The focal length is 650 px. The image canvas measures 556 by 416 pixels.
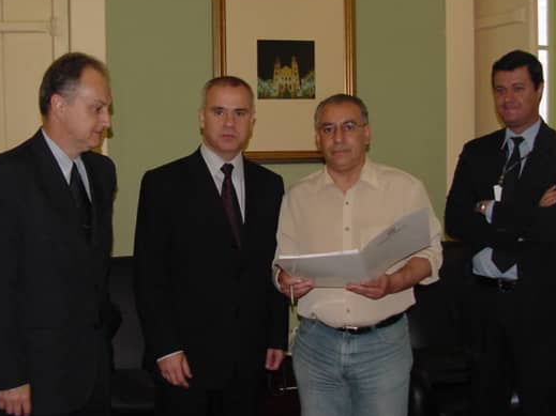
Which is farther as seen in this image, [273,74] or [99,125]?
[273,74]

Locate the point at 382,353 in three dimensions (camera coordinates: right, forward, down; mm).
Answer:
(321, 1968, 446)

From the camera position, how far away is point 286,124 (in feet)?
11.1

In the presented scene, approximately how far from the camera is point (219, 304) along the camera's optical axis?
203cm

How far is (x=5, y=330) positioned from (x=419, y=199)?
125 centimetres

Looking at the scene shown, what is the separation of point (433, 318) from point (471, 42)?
1562 millimetres

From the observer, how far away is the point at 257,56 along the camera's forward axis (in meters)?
3.29

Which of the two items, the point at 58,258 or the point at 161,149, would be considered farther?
the point at 161,149

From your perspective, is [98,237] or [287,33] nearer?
[98,237]

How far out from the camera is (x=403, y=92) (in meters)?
3.52

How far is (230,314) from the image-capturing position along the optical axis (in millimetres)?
2037

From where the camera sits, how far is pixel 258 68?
3301mm

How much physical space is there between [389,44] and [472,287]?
1.61 m

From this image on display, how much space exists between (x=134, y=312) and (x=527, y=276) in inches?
66.4

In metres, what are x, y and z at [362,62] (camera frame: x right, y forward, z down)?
(0.46, 3.47, -0.78)

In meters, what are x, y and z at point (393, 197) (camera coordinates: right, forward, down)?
(0.37, 2.03, -0.03)

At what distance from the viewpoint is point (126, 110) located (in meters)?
3.21

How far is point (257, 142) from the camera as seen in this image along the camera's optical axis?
3350mm

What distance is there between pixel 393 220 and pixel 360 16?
1.78 metres

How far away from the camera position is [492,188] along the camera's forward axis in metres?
2.38

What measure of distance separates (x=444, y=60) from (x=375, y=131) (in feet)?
1.81
